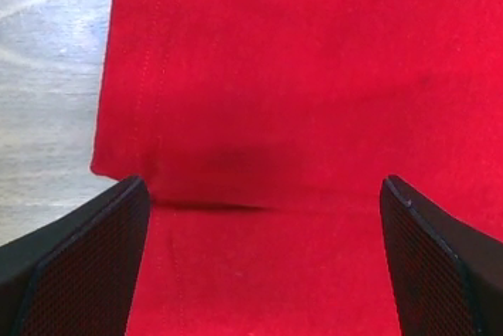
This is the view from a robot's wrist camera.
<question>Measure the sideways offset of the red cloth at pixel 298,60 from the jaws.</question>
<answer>right 0.011 metres</answer>
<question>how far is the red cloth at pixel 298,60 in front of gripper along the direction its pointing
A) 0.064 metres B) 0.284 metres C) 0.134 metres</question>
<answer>A) 0.064 metres</answer>
